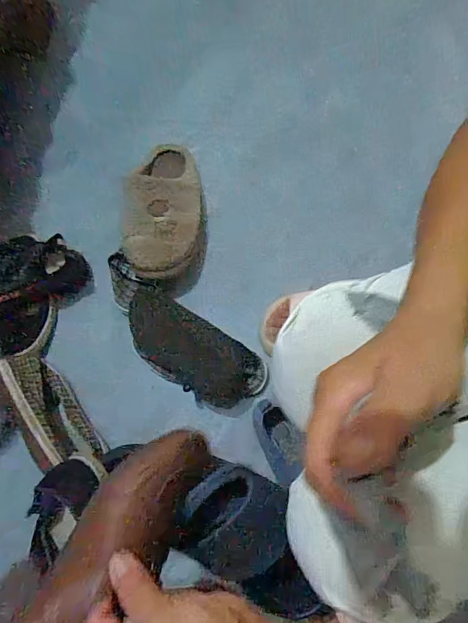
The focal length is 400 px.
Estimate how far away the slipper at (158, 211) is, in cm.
69.5
